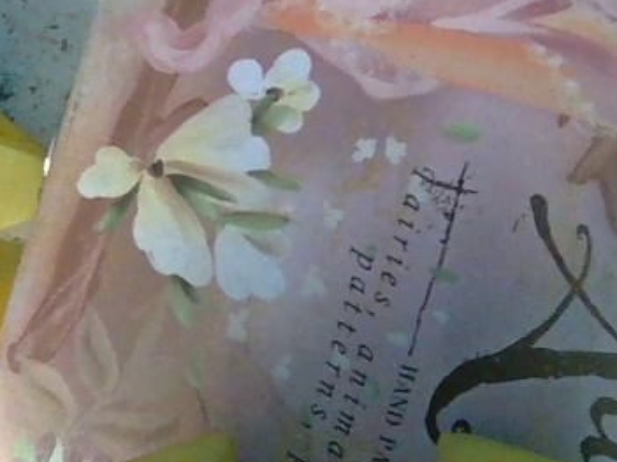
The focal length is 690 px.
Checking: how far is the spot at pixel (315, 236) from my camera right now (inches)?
It's about 3.7 inches away.

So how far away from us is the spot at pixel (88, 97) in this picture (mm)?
Its depth is about 101 millimeters.

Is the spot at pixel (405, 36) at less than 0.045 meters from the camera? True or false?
false

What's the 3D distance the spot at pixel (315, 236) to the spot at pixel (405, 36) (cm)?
My estimate is 3.0 centimeters.

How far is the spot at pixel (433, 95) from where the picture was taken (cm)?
9.2 centimeters from the camera.

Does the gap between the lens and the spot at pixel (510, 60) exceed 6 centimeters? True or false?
true

